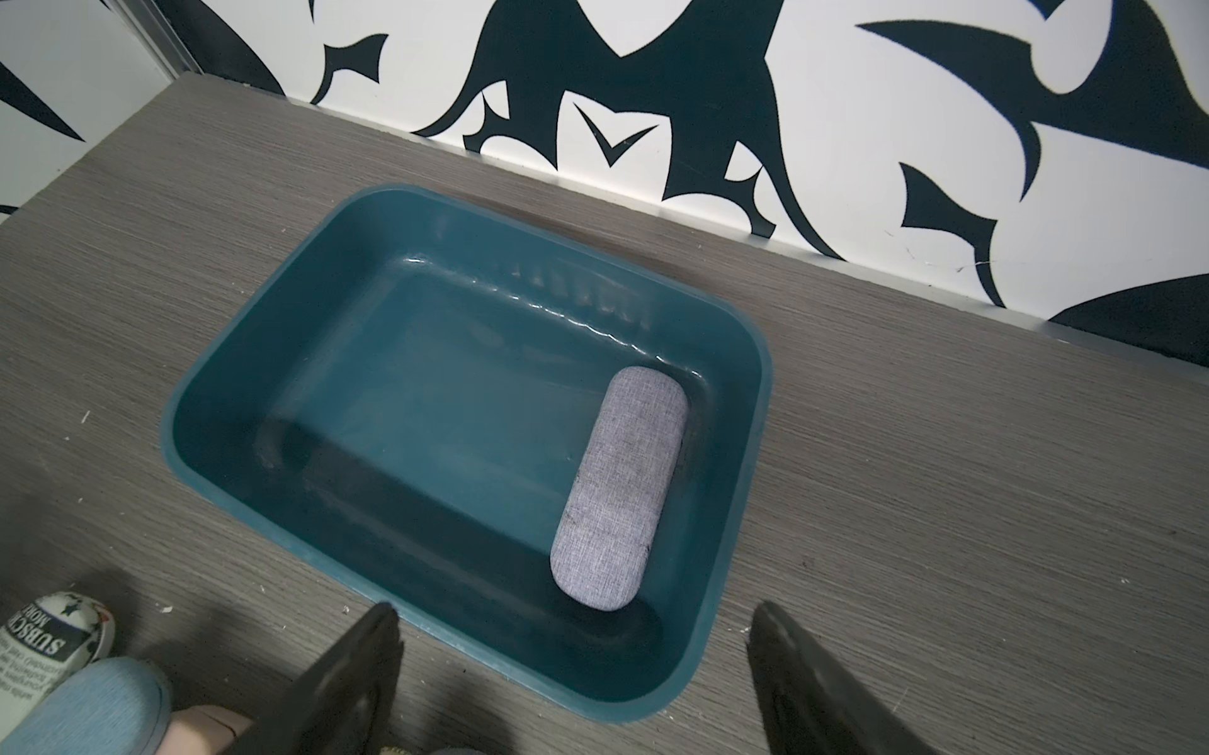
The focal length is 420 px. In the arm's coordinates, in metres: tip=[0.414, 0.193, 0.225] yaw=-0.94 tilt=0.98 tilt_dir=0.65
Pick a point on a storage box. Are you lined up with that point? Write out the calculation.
Storage box: pixel (459, 426)
Going straight down, the gripper lands at: (591, 631)
Offset right in the picture ≈ -0.103 m
Offset up in the picture ≈ 0.129 m
Picture right, in the arm's axes = (cos(yaw), sin(yaw)) = (cos(-0.94), sin(-0.94)) = (0.590, -0.808)
Picture up, in the arm's axes = (-sin(yaw), cos(yaw)) = (0.808, 0.590)
Move = offset right * picture right + offset up * picture up = -0.103 * (0.590, -0.808) + 0.129 * (0.808, 0.590) = (0.043, 0.159) m
Goal = tip + move = (0.414, 0.193) + (0.043, 0.159) = (0.457, 0.352) m
Length of the move = sqrt(0.043^2 + 0.159^2) = 0.165 m
Lined up (within 0.02 m)? 0.165 >= 0.02, so no
